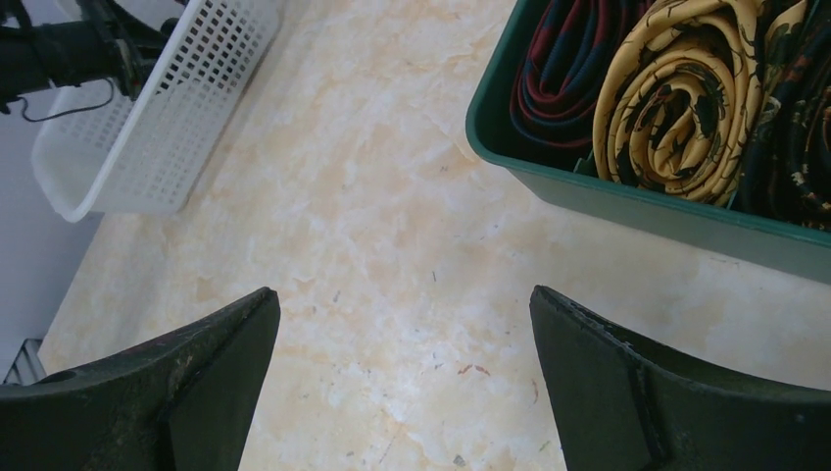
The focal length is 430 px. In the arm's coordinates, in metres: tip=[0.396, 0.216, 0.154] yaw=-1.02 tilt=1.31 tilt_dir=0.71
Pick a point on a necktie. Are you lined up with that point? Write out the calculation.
Necktie: pixel (679, 102)
Where the gripper would land if it went straight down: (521, 346)
Gap right in the image: about 0.103 m
Gap up in the image: about 0.087 m
Image right, in the arm's axes = (cos(yaw), sin(yaw)) = (cos(-1.02), sin(-1.02)) = (0.523, -0.852)
Image up, in the arm's axes = (-sin(yaw), cos(yaw)) = (0.852, 0.523)
Move = gap right * image right + gap up * image up = 0.103 * (0.523, -0.852) + 0.087 * (0.852, 0.523) = (0.128, -0.042) m
New position = tip + move = (0.396, 0.216) + (0.128, -0.042) = (0.524, 0.174) m
Distance to move = sqrt(0.128^2 + (-0.042)^2) = 0.135 m
Lined up (within 0.02 m)? 0.135 >= 0.02, so no
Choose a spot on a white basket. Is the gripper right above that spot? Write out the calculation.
White basket: pixel (120, 154)
Where the gripper would land if it went straight down: (521, 346)
Gap right in the image: about -0.346 m
Gap up in the image: about 0.195 m
Image right, in the arm's axes = (cos(yaw), sin(yaw)) = (cos(-1.02), sin(-1.02)) = (0.523, -0.852)
Image up, in the arm's axes = (-sin(yaw), cos(yaw)) = (0.852, 0.523)
Move = gap right * image right + gap up * image up = -0.346 * (0.523, -0.852) + 0.195 * (0.852, 0.523) = (-0.015, 0.397) m
New position = tip + move = (0.396, 0.216) + (-0.015, 0.397) = (0.381, 0.613) m
Distance to move = sqrt((-0.015)^2 + 0.397^2) = 0.397 m
Lined up (within 0.02 m)? 0.397 >= 0.02, so no
